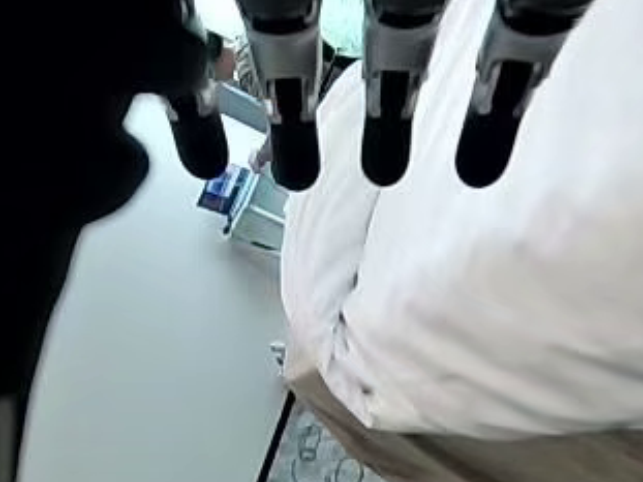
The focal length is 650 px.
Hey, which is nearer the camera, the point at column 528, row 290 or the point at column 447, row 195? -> The point at column 528, row 290.
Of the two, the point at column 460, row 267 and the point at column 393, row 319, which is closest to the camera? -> The point at column 460, row 267.
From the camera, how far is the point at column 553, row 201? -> Roughly 33.5 cm.
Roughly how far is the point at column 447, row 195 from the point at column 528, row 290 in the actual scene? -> Roughly 13.4 cm.
